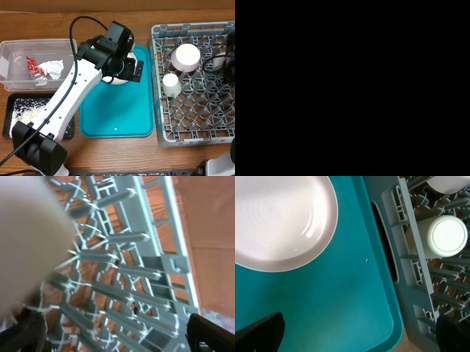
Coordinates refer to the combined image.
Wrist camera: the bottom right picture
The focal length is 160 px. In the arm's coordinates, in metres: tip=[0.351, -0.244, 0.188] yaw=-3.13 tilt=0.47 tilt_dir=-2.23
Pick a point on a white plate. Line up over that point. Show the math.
White plate: at (268, 220)
Spot straight below the gripper: (326, 273)
Offset right in the picture: about -0.088 m
Offset up in the picture: about 0.086 m
Picture right, in the arm's axes = (cos(yaw), sin(yaw)) = (cos(-3.13), sin(-3.13)) = (-1.000, -0.012)
Picture up, in the arm's axes = (-sin(yaw), cos(yaw)) = (0.012, -1.000)
Move = offset right * picture right + offset up * picture up = -0.088 * (-1.000, -0.012) + 0.086 * (0.012, -1.000) = (0.089, -0.085) m
Target = tip + move = (0.351, -0.244) + (0.089, -0.085) = (0.440, -0.329) m
Length of the move = sqrt(0.089^2 + (-0.085)^2) = 0.123 m
Lined up before moving (within 0.02 m)? 0.123 >= 0.02, so no
